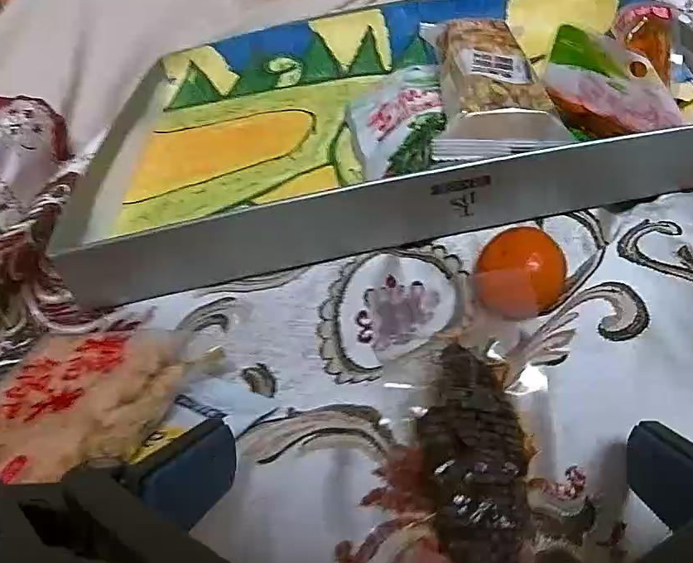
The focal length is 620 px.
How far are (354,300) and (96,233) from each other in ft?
0.495

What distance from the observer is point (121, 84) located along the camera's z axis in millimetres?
438

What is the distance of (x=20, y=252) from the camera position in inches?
10.43

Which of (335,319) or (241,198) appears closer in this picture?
(335,319)

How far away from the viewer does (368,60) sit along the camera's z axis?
421 mm

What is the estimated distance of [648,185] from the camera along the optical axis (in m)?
0.244

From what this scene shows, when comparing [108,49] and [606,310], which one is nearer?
[606,310]

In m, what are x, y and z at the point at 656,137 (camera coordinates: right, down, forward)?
(0.128, -0.061, 0.228)

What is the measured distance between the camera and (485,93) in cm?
24.6

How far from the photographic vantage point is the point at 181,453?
0.121 meters

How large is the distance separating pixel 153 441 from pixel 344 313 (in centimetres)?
9.2

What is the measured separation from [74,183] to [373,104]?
6.94 inches

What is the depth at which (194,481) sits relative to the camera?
0.402ft

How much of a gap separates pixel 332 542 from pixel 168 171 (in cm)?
27.4

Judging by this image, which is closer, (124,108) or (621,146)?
(621,146)

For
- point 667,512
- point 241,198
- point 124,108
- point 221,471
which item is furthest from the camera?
point 124,108

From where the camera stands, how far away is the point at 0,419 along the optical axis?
0.610 feet

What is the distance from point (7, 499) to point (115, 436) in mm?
98

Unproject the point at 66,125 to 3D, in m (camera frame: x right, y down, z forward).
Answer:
(-0.210, -0.113, 0.412)

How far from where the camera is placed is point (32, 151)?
1.197 ft

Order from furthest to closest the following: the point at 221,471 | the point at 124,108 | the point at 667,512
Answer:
the point at 124,108 → the point at 221,471 → the point at 667,512

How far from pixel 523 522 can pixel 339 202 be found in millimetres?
147

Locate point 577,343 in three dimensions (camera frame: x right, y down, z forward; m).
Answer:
(0.072, 0.019, 0.182)
